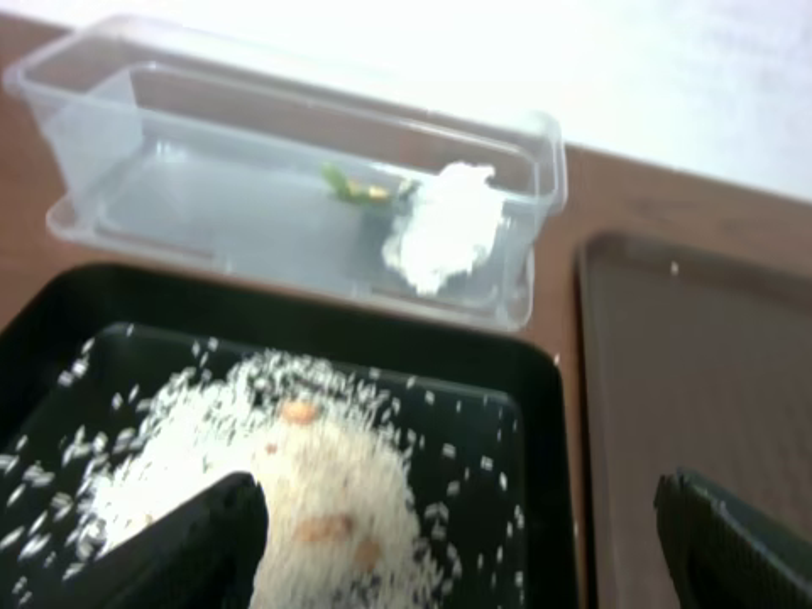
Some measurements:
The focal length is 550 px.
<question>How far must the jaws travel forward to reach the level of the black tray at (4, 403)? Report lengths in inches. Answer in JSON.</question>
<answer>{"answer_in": 5.3}</answer>
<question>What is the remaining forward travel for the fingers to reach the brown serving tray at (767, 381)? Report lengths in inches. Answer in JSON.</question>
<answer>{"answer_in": 10.1}</answer>
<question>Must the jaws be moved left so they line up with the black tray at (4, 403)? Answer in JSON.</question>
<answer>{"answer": true}</answer>
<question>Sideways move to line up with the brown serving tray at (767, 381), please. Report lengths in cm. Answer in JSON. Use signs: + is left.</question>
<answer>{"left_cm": -22.1}</answer>
